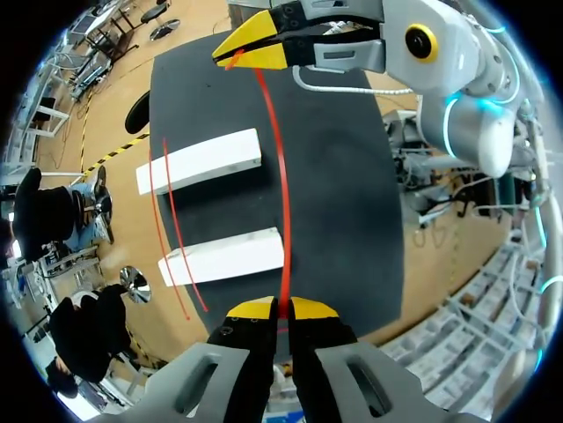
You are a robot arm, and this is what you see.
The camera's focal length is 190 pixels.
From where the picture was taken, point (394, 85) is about 123.0 cm away.
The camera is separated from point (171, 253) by 38.9 cm.
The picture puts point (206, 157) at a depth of 32.3 cm.
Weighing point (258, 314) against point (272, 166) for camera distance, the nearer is point (258, 314).
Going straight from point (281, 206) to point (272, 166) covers 10.4 cm.
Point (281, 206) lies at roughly 46.5 cm from the camera.
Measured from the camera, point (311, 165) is 46.1 cm away.
